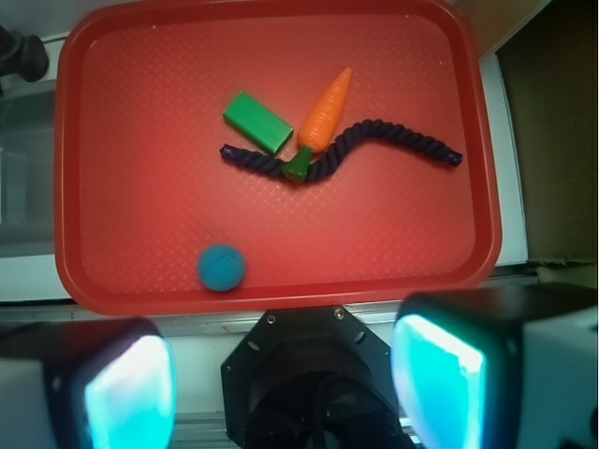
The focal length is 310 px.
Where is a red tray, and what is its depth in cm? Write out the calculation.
Position in the image: (282, 296)
Edges: (55, 162), (490, 142)
Apparent size = √((490 - 55)² + (162 - 142)²) = 435 px
True size ≈ 41.7 cm
Distance from the camera = focal length × true size / apparent size = 310 × 41.7 / 435 = 29.7 cm
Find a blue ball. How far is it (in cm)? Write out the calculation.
Position in the image: (221, 267)
Edges: (197, 267), (245, 267)
Apparent size = 245 - 197 = 48 px
True size ≈ 4.0 cm
Distance from the camera = focal length × true size / apparent size = 310 × 4.0 / 48 = 25.8 cm
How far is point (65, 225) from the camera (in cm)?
27.1
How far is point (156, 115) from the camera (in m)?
0.292
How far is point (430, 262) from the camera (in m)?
0.295
